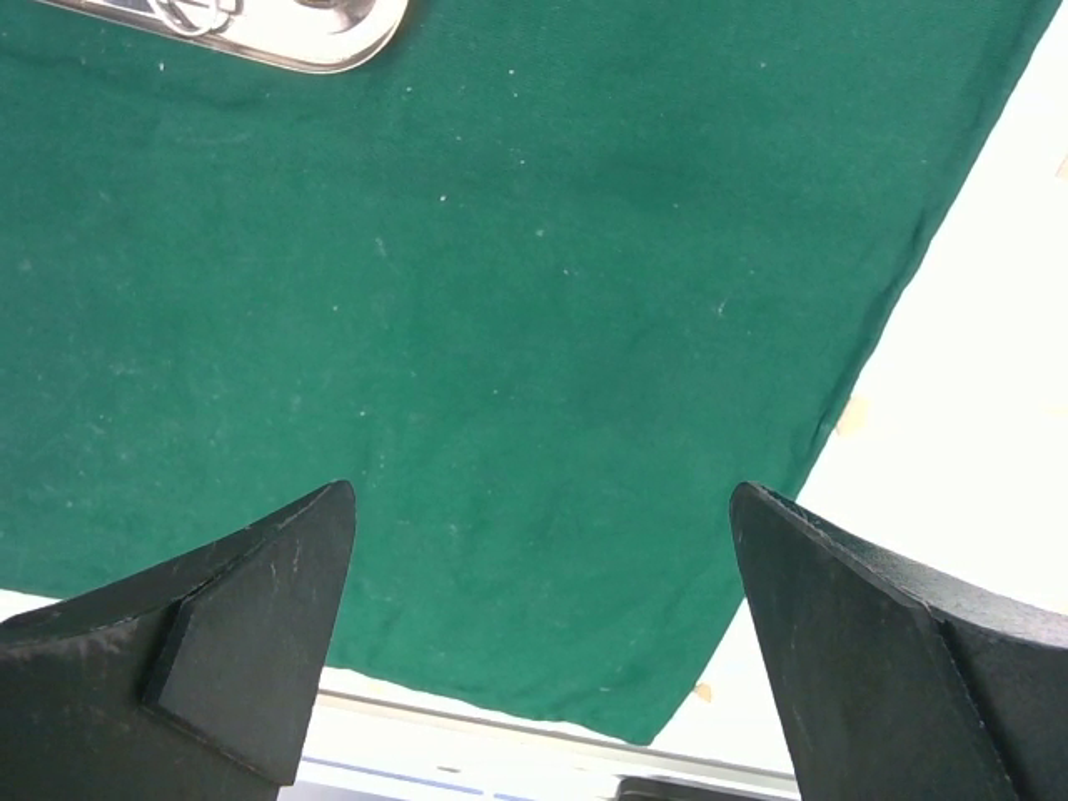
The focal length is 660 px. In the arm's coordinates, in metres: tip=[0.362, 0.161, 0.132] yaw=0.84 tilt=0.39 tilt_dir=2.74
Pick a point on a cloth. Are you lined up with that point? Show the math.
Cloth: pixel (503, 251)
Going straight down, the gripper lands at: (582, 311)
Error right in the picture ≈ -0.030 m
Error up in the picture ≈ 0.023 m
Picture right, in the arm's axes = (cos(yaw), sin(yaw)) = (cos(0.84), sin(0.84)) = (0.667, 0.745)
Picture up, in the arm's axes = (-sin(yaw), cos(yaw)) = (-0.745, 0.667)
Move = error right × picture right + error up × picture up = -0.030 × (0.667, 0.745) + 0.023 × (-0.745, 0.667) = (-0.037, -0.007) m
Target = tip + move = (0.362, 0.161) + (-0.037, -0.007) = (0.325, 0.154) m
Length of the move = √((-0.037)² + (-0.007)²) = 0.038 m
Lined up (within 0.02 m)? 0.038 ≥ 0.02, so no
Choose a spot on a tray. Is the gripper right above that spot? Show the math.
Tray: pixel (316, 35)
Going straight down, the gripper lands at: (582, 311)
Error right in the picture ≈ -0.086 m
Error up in the picture ≈ 0.092 m
Picture right, in the arm's axes = (cos(yaw), sin(yaw)) = (cos(0.84), sin(0.84)) = (0.667, 0.745)
Picture up, in the arm's axes = (-sin(yaw), cos(yaw)) = (-0.745, 0.667)
Move = error right × picture right + error up × picture up = -0.086 × (0.667, 0.745) + 0.092 × (-0.745, 0.667) = (-0.126, -0.003) m
Target = tip + move = (0.362, 0.161) + (-0.126, -0.003) = (0.236, 0.158) m
Length of the move = √((-0.126)² + (-0.003)²) = 0.126 m
Lined up (within 0.02 m)? 0.126 ≥ 0.02, so no
